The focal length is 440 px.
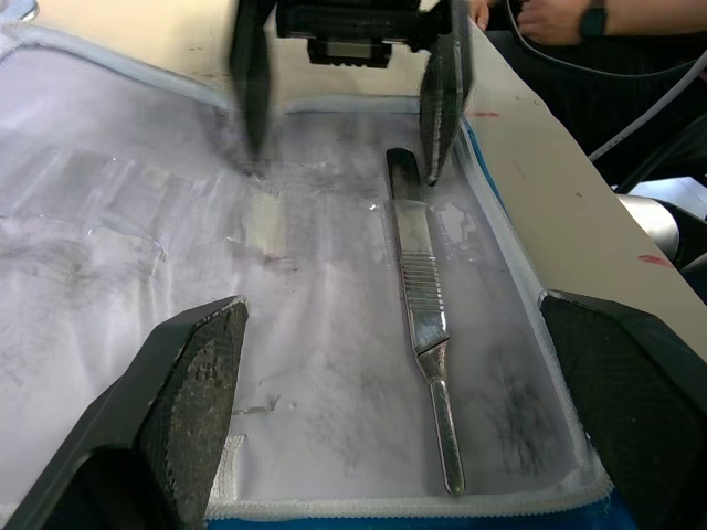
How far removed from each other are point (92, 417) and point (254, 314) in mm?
50

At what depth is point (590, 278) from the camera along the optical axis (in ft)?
0.41

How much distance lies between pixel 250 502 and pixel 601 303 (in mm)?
75

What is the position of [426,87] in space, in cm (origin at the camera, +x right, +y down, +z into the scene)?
(2.6, -6.5, 16.1)

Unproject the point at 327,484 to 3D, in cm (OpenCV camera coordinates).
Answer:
(-0.5, 4.1, 8.0)

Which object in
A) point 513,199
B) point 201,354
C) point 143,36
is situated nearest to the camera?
point 201,354

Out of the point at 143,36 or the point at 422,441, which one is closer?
the point at 422,441

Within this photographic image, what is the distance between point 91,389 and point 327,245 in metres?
0.07

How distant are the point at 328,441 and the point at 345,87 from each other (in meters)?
0.17

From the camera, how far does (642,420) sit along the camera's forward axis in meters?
0.07

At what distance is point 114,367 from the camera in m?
0.09

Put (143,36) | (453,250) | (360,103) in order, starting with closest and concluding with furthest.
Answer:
(453,250)
(360,103)
(143,36)

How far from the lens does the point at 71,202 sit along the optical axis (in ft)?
0.42

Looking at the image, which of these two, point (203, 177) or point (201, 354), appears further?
point (203, 177)

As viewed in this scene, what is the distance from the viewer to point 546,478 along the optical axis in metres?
0.08

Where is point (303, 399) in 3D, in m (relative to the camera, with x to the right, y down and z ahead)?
(-0.011, 0.029, 0.092)

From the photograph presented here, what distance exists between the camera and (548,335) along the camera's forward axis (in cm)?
10.2

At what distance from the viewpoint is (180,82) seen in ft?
0.61

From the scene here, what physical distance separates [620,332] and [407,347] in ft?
0.14

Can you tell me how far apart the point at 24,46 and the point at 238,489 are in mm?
235

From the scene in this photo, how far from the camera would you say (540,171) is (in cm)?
16.6

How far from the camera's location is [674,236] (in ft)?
0.98

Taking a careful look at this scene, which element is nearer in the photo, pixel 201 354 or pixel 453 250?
pixel 201 354
